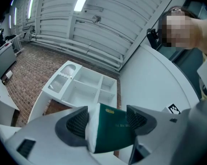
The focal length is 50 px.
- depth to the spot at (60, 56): 1.30 meters.
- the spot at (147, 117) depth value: 0.04 meters.
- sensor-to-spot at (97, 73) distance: 1.01 meters.
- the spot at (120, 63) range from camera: 1.57 meters.
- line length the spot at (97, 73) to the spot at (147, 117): 1.00 meters.
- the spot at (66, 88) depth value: 0.63 meters.
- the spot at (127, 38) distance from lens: 1.20 meters.
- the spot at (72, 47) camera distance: 1.27 meters.
